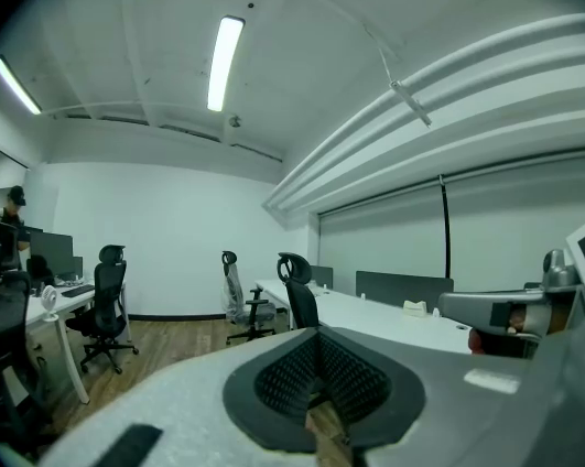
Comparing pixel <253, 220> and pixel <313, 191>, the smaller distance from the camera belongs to pixel <313, 191>.
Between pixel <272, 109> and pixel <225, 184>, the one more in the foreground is pixel <272, 109>.
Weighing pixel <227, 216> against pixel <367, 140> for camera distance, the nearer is pixel <367, 140>.
